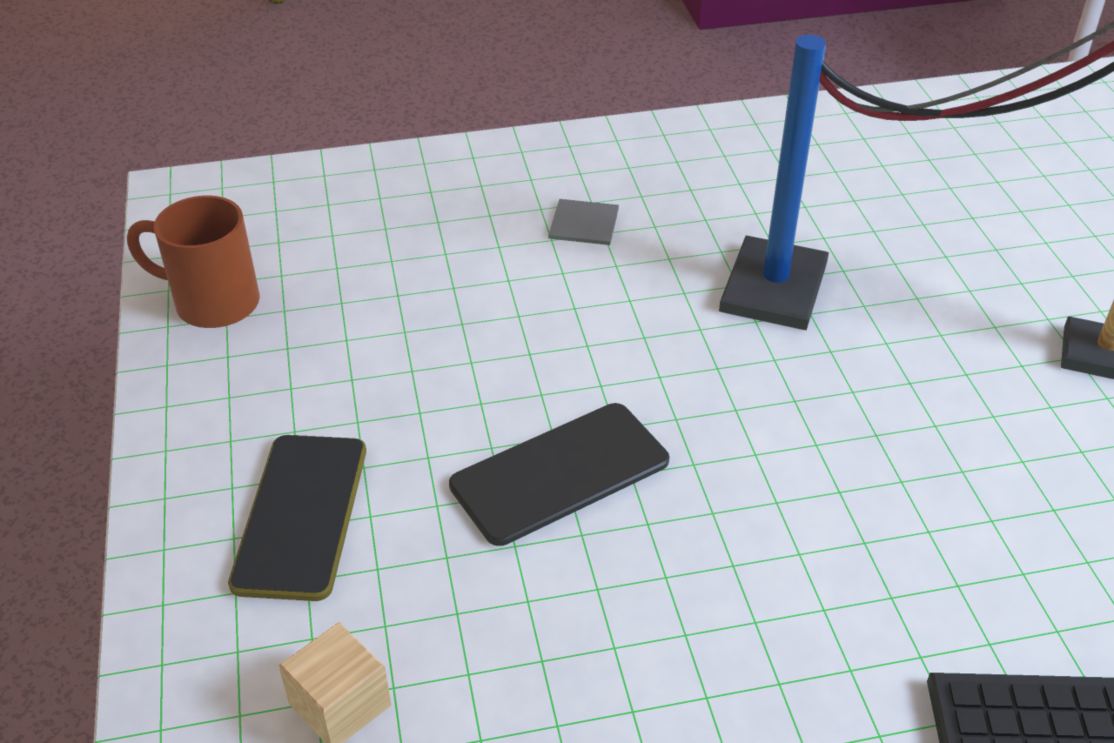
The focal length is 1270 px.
Along the camera's viewing axis, the block located at column 335, row 685 is 29.5 inches out.
Going straight from the tile located at column 584, row 222 to the point at column 290, row 523 covers 16.2 inches.
The camera is separated from the tile located at column 584, row 222 by 45.1 inches.
The range from the camera to the phone located at column 557, row 473 is 36.2 inches.
